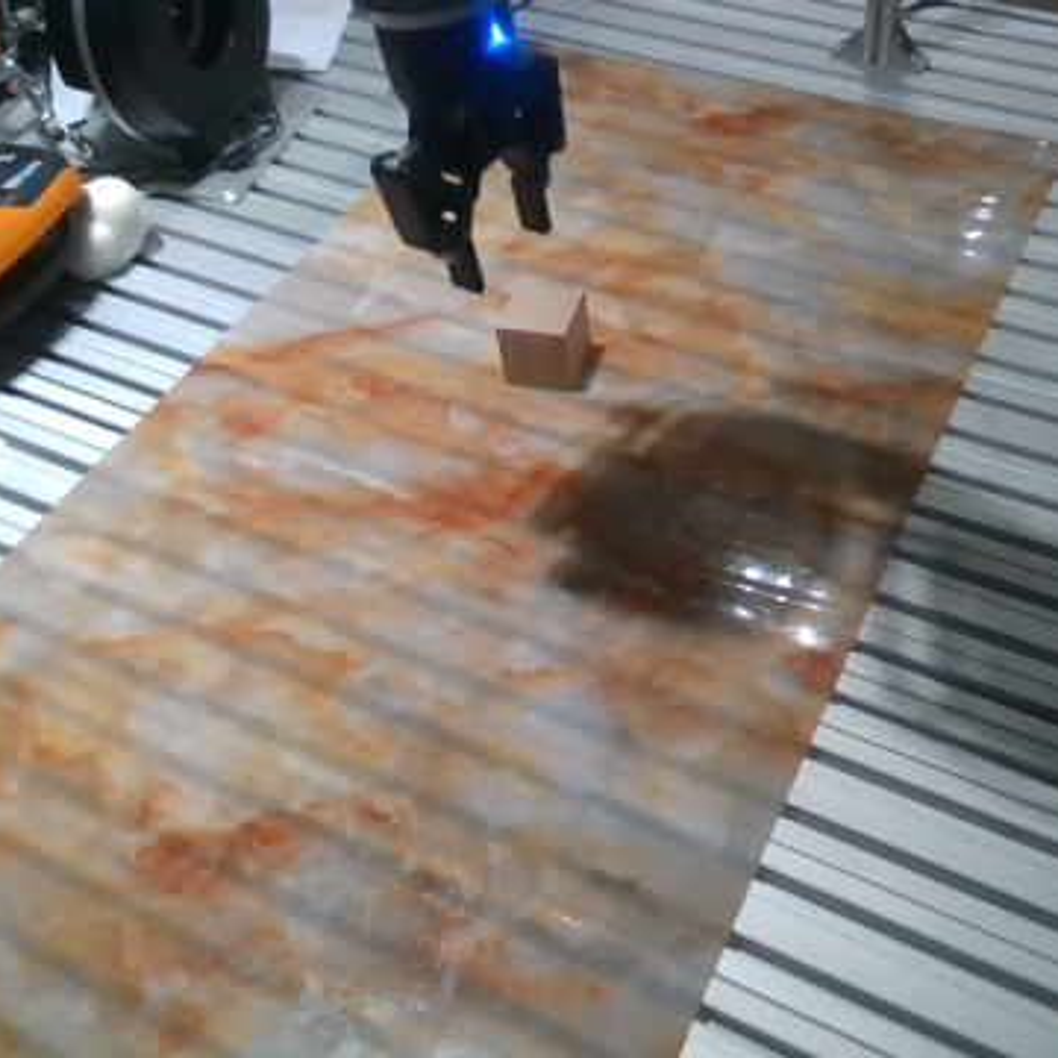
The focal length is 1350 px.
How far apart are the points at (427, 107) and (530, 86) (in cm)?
9.3
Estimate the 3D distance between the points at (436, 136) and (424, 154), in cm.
1.2
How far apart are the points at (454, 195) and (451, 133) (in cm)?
3.6
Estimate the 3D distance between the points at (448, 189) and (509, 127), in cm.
5.0
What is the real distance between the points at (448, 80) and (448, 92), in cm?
0.7
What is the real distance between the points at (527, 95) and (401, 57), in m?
0.115
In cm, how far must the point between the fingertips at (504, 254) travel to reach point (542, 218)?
3.5
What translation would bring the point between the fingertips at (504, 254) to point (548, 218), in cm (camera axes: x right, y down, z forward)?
2.6, -2.4, 0.9
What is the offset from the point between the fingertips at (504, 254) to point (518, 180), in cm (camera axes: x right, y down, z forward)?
0.9, -4.5, -0.1
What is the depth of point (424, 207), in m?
0.744
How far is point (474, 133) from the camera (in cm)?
75.0
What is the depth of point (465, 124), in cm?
75.2
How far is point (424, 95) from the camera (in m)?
0.722
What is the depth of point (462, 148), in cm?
75.6
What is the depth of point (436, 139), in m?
0.738
